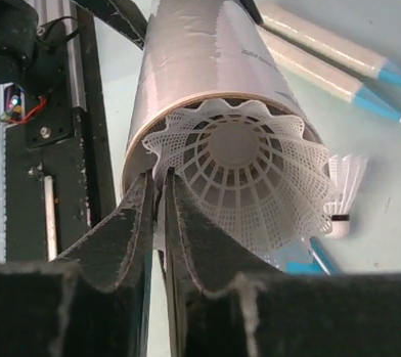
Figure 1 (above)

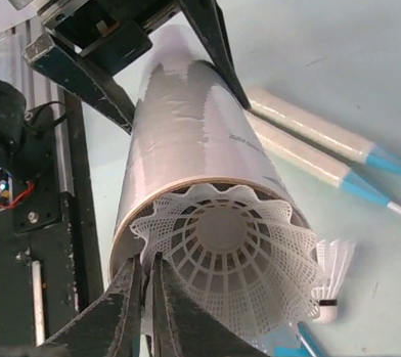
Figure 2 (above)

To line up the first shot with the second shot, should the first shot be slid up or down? down
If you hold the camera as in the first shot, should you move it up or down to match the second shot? up
